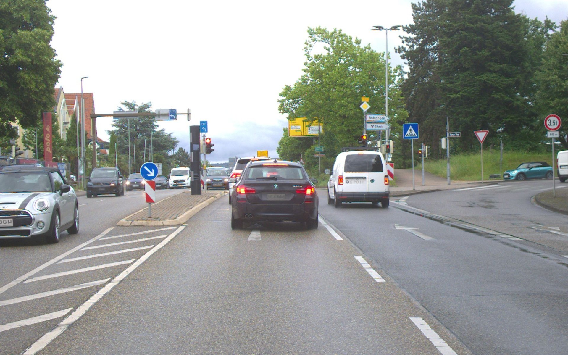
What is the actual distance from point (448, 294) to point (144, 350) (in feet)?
14.4

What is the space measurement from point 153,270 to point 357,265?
287 centimetres

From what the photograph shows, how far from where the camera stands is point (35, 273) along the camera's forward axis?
1384 centimetres

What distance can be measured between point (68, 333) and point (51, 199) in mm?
10975

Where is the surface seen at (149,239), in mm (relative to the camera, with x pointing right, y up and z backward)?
(-2507, -1230, -19110)

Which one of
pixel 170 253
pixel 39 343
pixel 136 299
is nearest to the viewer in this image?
pixel 39 343

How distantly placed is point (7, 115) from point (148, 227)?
48.7 metres

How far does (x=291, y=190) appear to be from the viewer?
20381 millimetres

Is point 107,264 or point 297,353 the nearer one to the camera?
point 297,353

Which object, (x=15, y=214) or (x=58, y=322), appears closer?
(x=58, y=322)

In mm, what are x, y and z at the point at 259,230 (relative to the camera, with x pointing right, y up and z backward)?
(-490, -1190, -21491)

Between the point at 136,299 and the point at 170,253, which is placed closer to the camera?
the point at 136,299

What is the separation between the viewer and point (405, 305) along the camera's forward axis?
10.8 meters

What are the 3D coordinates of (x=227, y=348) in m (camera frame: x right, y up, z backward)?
(-0.44, -1.39, -8.12)

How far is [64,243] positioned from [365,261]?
270 inches

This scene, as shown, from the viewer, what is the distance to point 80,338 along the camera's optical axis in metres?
8.65

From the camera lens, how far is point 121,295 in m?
11.4

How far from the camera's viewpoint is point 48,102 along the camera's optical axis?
234 feet

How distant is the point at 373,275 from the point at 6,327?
5361 millimetres

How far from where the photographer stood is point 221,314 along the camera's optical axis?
993 cm

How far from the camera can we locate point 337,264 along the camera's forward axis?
14.8 meters

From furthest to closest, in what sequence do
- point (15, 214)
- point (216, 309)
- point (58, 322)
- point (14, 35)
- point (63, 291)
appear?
point (14, 35) > point (15, 214) > point (63, 291) > point (216, 309) > point (58, 322)

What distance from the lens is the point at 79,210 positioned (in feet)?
67.6
